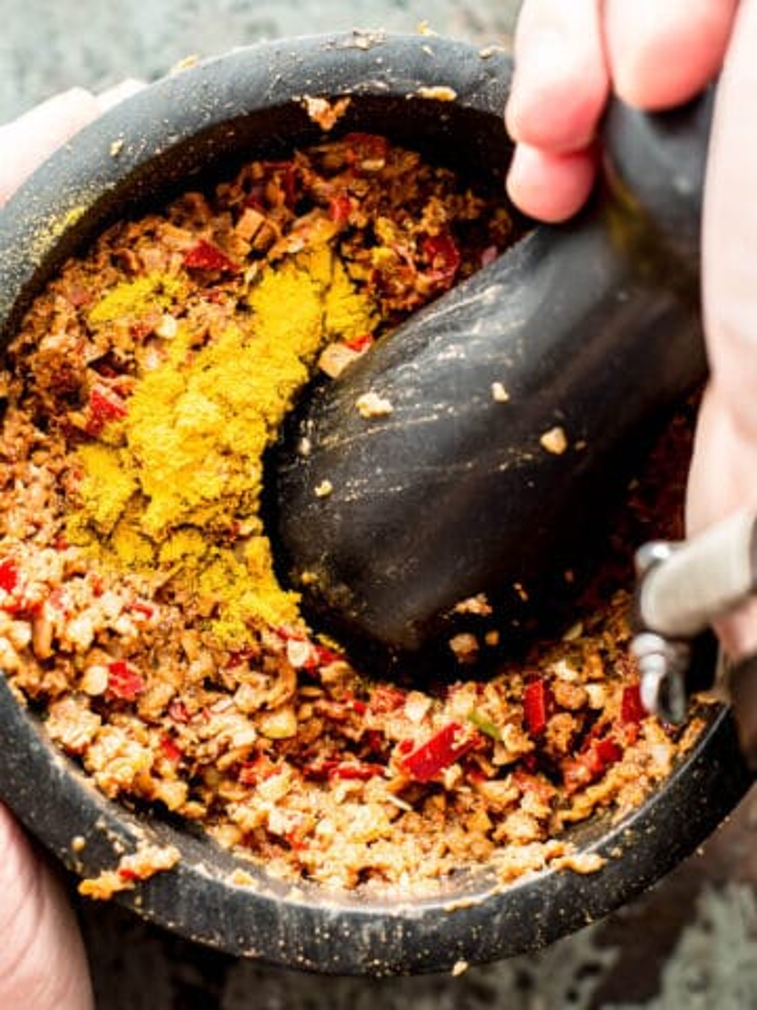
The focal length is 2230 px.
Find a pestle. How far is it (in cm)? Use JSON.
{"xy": [501, 409], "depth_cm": 35.1}
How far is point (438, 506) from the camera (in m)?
0.365
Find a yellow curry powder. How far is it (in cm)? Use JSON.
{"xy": [211, 438], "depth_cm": 38.7}
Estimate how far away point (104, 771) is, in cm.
36.9
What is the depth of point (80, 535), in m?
0.387
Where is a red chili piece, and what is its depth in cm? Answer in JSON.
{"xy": [438, 752], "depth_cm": 38.5}
